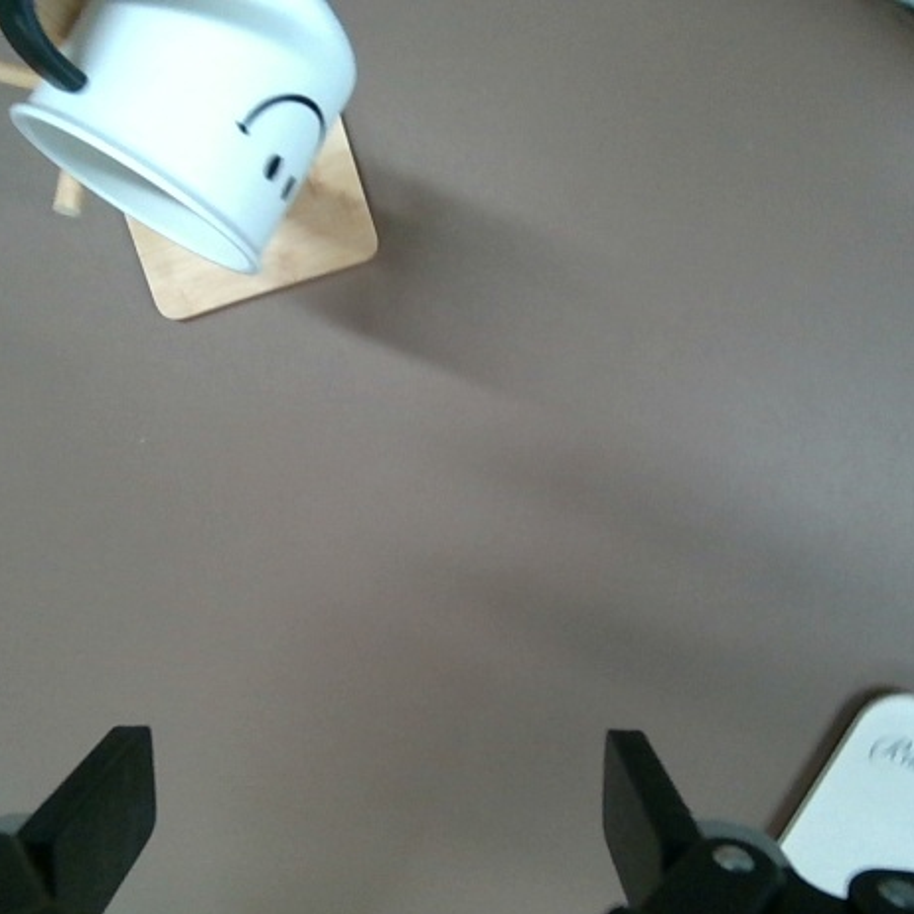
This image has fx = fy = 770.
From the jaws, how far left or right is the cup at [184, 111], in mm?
left by 66 mm
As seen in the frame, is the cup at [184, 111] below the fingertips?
no
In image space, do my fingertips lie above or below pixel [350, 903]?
above
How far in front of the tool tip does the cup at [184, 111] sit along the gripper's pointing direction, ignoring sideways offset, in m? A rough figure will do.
approx. 0.09 m
